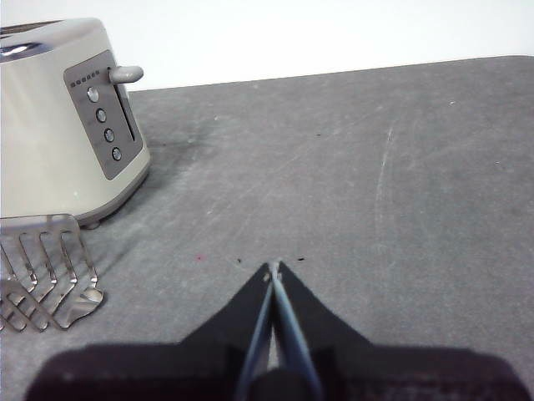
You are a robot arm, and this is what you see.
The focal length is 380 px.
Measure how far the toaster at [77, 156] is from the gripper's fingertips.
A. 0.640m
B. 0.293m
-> B
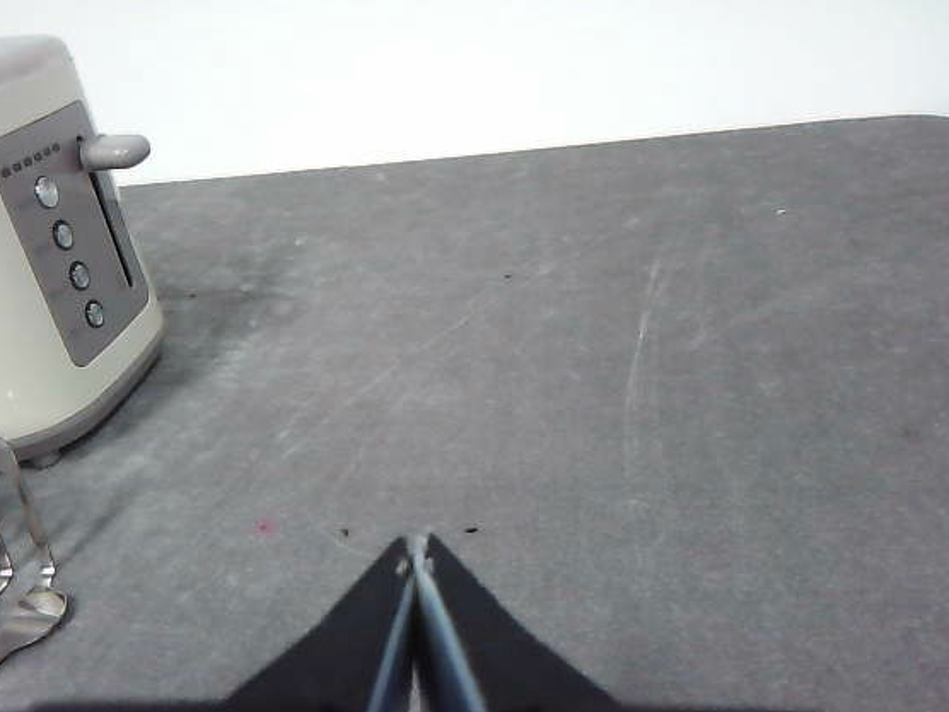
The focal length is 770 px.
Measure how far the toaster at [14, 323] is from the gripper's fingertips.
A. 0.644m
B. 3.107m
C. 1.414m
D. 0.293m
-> D
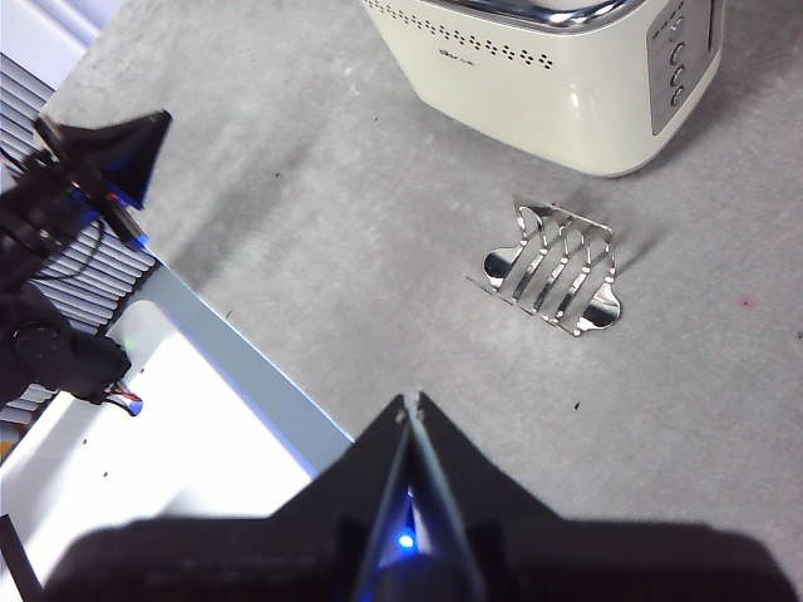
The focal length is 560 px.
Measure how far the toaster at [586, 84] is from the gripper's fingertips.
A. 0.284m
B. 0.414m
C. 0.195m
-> A
